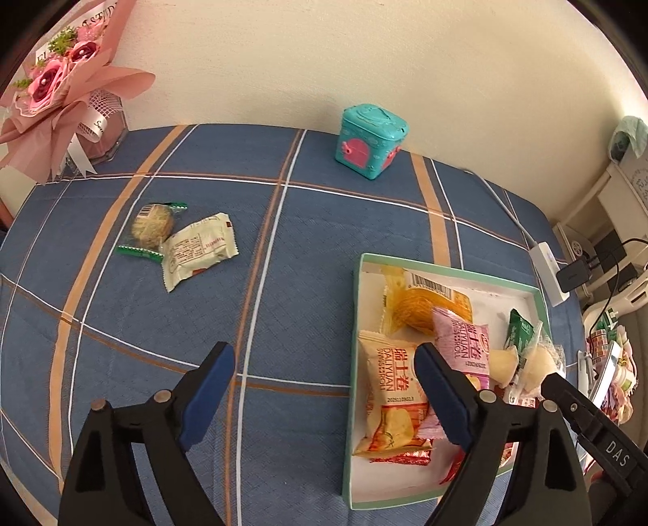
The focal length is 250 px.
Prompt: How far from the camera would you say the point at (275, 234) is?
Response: 10.1 in or so.

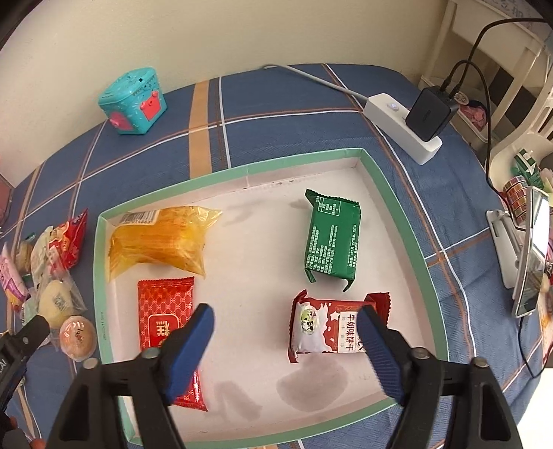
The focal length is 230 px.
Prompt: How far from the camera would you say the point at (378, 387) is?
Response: 5.7 in or so.

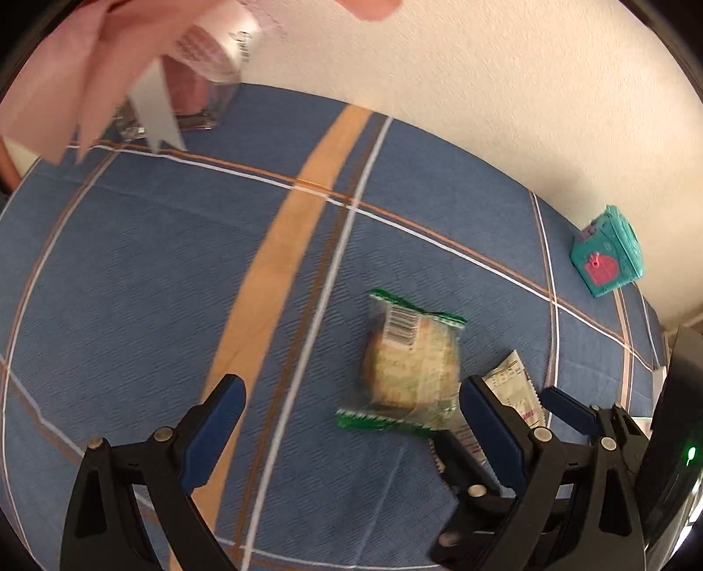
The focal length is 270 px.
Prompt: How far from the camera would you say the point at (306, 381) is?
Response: 5.1 in or so.

